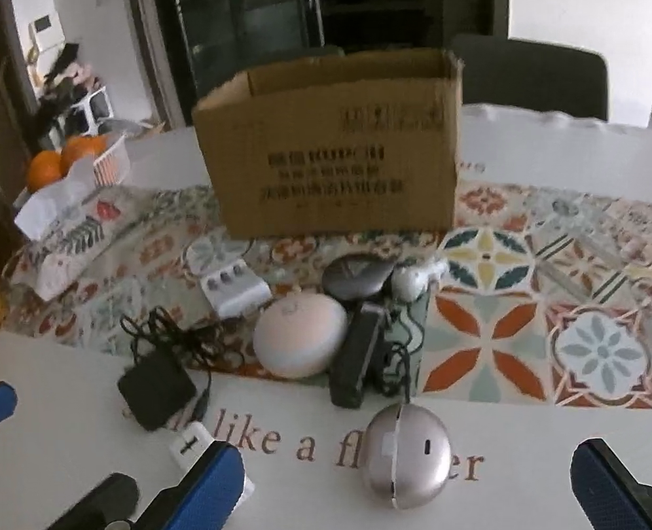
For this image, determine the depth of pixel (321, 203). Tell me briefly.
Pixel (321, 203) lies at roughly 37.0 cm from the camera.

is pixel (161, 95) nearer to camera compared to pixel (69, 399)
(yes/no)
no

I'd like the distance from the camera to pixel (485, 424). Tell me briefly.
The distance between the lens and pixel (485, 424) is 22.2 cm.

